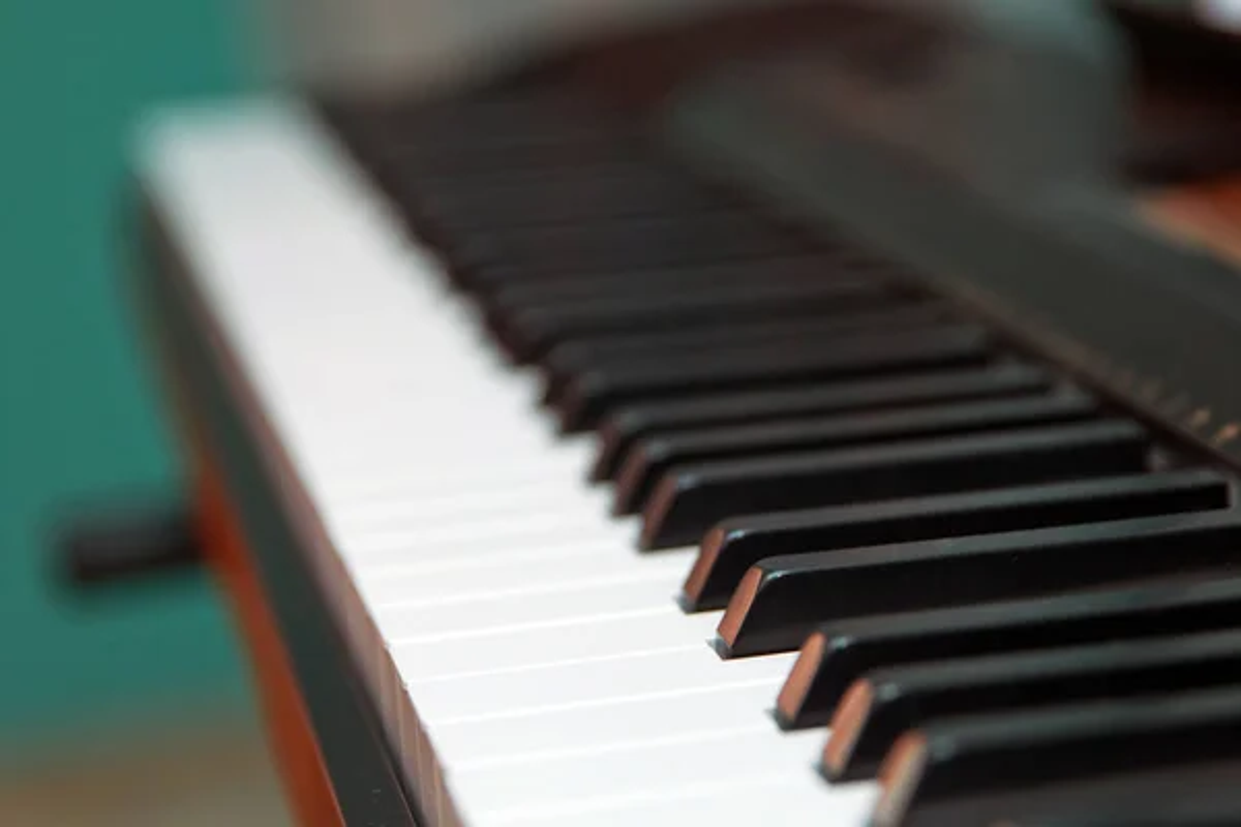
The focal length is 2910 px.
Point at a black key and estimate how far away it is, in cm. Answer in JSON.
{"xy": [937, 522], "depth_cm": 47.5}
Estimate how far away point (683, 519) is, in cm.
50.5
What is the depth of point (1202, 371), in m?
0.520
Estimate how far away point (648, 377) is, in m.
0.582
